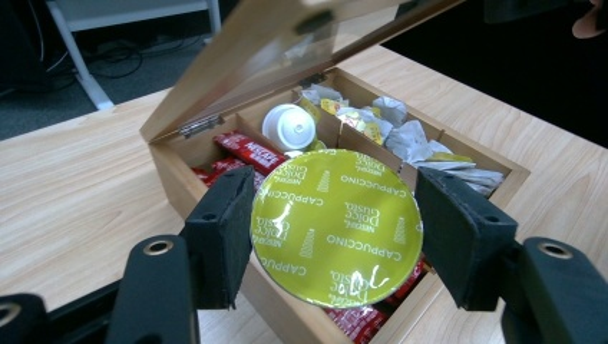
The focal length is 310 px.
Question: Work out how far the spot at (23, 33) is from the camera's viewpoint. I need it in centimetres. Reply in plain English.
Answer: The spot at (23, 33) has a depth from the camera of 114.4 cm.

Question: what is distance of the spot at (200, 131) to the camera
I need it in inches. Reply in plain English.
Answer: Relative to the camera, the spot at (200, 131) sits at a depth of 10.7 in.

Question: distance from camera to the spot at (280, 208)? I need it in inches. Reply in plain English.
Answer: Along the camera's viewing axis, the spot at (280, 208) is 3.3 in out.

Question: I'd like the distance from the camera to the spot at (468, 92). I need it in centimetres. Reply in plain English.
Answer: The spot at (468, 92) lies at roughly 50.2 cm from the camera.

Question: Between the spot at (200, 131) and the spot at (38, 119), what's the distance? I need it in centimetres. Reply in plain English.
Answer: The 3D distance between the spot at (200, 131) and the spot at (38, 119) comes to 150.8 cm.

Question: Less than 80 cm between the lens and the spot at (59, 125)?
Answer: Yes.

